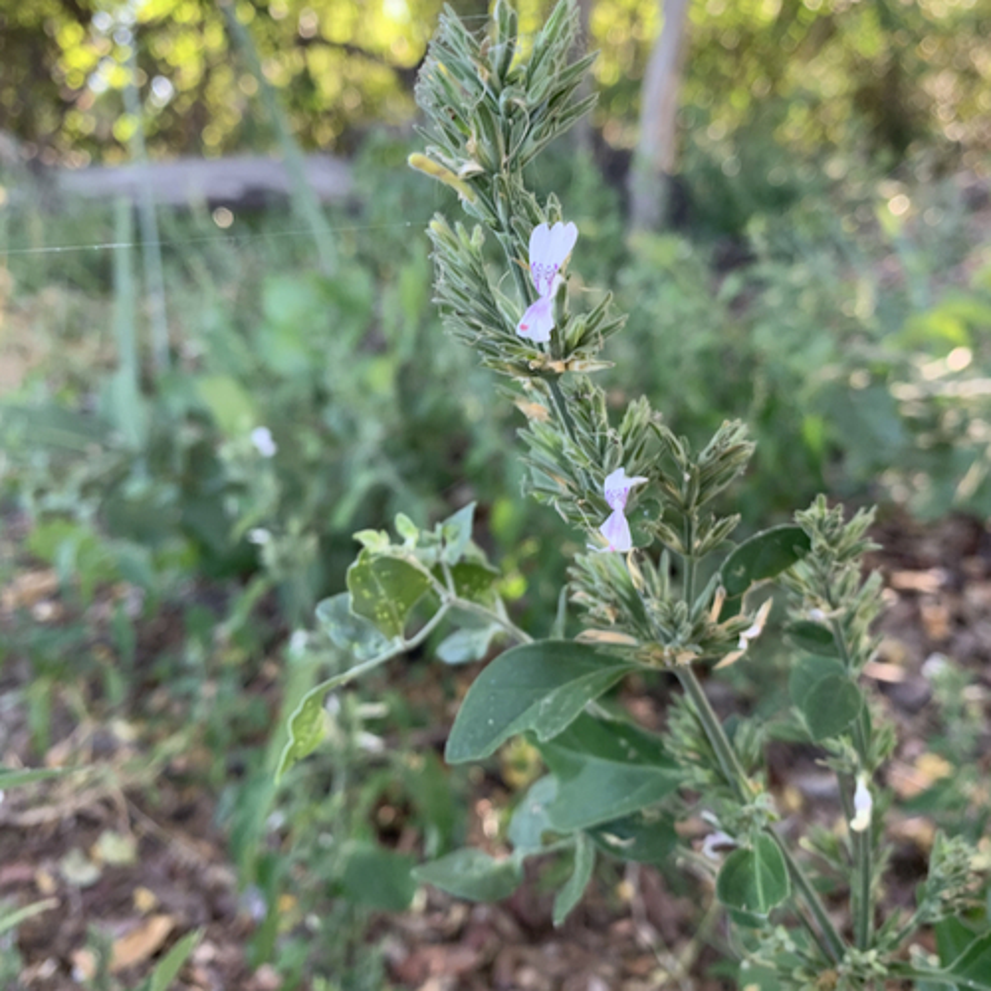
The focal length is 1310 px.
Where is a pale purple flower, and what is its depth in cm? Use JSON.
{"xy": [546, 276], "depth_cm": 18.3}
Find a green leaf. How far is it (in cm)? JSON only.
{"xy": [530, 694], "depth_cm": 21.1}
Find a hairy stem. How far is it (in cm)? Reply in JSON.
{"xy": [746, 795], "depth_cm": 22.0}
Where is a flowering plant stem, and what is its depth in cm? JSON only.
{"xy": [865, 833], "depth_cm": 22.3}
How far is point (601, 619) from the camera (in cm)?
21.2
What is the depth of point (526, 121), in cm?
18.9
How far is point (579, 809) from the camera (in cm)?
22.9
